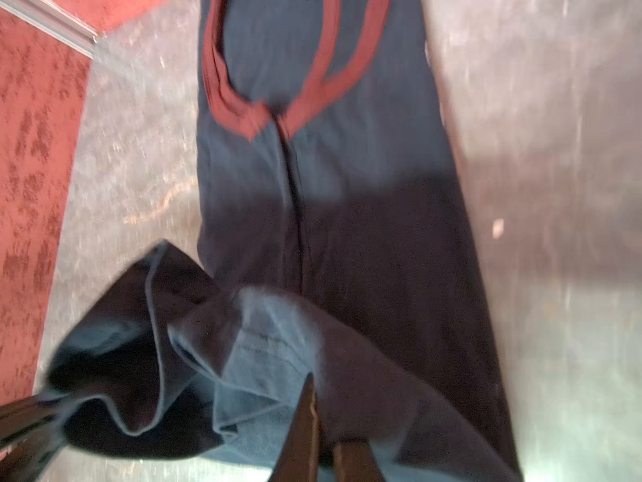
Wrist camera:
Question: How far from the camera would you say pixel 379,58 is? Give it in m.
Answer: about 0.212 meters

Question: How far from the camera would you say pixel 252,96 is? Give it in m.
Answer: about 0.277 meters

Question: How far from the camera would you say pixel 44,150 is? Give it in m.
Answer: about 0.507 meters

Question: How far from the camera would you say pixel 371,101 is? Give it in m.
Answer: about 0.212 meters

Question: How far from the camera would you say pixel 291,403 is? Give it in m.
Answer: about 0.114 meters

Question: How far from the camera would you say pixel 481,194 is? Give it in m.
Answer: about 0.173 meters

